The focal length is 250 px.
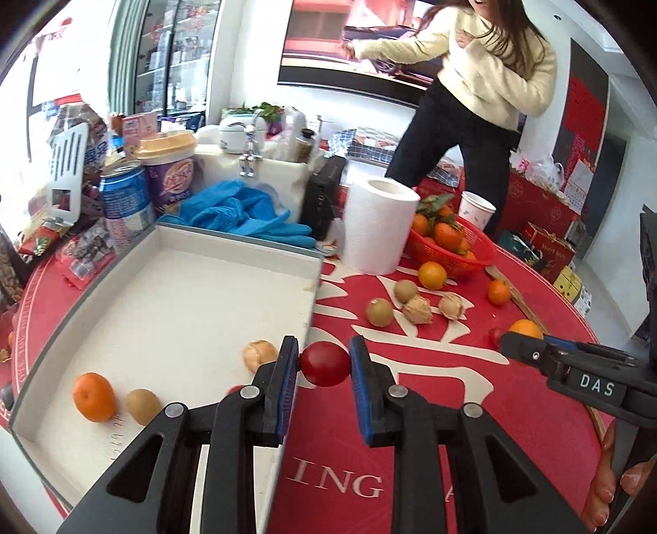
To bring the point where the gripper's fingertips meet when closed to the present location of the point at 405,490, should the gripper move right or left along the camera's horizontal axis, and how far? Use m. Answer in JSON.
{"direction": "right", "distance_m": 0.019}

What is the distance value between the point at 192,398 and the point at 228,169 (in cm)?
26.4

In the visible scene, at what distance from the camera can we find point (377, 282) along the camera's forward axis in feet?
0.958

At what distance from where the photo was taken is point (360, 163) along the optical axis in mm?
1511

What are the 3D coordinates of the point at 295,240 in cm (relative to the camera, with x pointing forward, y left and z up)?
(29.7, 3.2, 4.7)

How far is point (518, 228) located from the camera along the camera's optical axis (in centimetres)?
121.5

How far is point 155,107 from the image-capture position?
146.8 cm

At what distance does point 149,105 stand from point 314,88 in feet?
5.050

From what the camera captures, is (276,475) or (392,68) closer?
(276,475)

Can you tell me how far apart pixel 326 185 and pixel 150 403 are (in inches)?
10.95

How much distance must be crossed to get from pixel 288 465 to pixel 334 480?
3.2cm

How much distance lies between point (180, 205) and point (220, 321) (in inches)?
6.87

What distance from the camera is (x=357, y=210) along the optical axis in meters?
0.262

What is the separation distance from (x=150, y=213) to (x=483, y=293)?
45.3 cm

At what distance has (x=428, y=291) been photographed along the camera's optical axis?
293 mm

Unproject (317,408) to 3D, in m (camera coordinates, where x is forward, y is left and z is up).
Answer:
(0.168, 0.004, -0.093)

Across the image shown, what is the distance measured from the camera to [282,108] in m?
1.566

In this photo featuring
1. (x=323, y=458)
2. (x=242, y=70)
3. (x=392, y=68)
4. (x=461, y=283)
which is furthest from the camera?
(x=242, y=70)

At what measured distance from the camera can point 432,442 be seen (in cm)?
5.2

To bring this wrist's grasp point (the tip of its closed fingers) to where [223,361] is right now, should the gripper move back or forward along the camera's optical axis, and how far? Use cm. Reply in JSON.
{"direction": "forward", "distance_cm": 5.1}

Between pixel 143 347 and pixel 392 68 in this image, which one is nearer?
pixel 143 347

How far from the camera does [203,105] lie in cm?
142.9

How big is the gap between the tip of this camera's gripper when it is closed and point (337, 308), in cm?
12.0

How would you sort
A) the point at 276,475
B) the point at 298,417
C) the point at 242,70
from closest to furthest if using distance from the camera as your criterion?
the point at 276,475
the point at 298,417
the point at 242,70

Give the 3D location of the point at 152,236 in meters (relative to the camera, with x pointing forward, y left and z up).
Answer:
(0.247, 0.202, 0.052)

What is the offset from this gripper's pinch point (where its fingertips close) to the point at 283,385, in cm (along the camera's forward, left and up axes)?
(-4.8, 1.3, -0.2)

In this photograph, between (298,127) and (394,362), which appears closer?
(394,362)
